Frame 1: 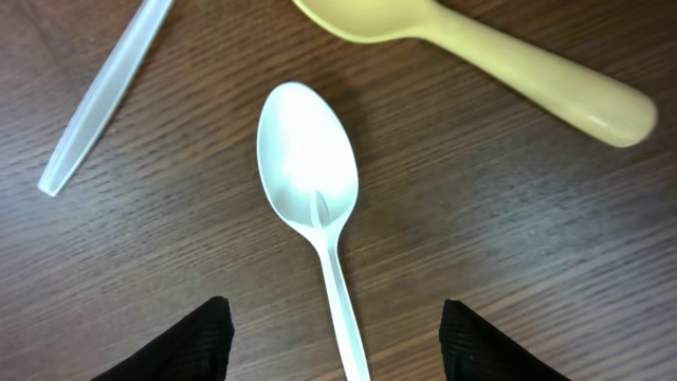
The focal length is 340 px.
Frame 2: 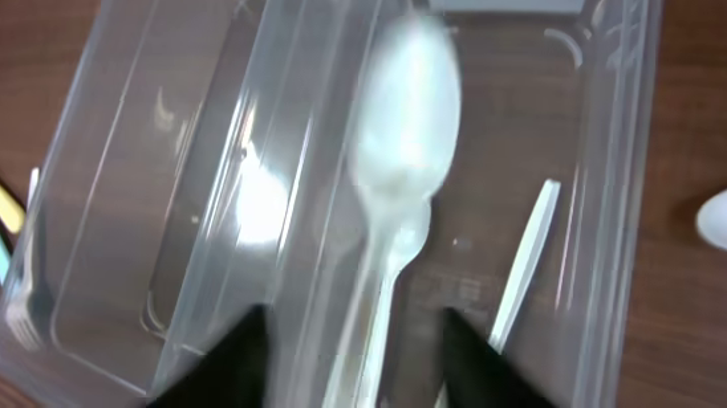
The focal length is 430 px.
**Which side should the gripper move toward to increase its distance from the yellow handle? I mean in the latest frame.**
right

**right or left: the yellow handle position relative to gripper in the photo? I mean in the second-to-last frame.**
right

